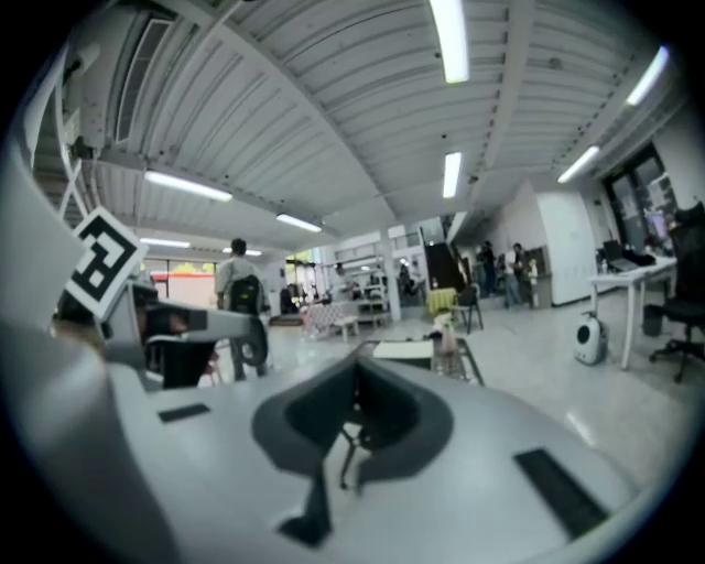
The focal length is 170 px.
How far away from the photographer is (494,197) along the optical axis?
3.248m

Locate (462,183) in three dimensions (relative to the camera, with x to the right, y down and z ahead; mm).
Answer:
(2228, -1996, 2880)

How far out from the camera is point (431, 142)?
1.855 meters

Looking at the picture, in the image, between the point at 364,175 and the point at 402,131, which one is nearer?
the point at 402,131

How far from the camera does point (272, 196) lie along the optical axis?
2.774 m

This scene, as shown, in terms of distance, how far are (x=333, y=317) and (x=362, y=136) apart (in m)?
2.967

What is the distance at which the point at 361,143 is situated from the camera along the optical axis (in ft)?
6.143

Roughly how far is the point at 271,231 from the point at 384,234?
10.559 feet

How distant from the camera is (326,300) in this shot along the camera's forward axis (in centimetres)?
328.2

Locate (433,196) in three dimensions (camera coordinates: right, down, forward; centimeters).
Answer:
(179.6, -189.9, 345.2)

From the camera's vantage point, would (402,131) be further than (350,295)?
No

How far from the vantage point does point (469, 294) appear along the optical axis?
97.87 inches

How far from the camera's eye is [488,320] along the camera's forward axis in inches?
108.98

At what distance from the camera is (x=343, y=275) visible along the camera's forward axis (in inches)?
144.76

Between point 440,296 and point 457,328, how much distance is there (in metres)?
0.723

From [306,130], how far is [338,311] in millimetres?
2829

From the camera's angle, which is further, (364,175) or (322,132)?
(364,175)

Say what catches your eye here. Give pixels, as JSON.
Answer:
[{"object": "table", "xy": [410, 354]}]
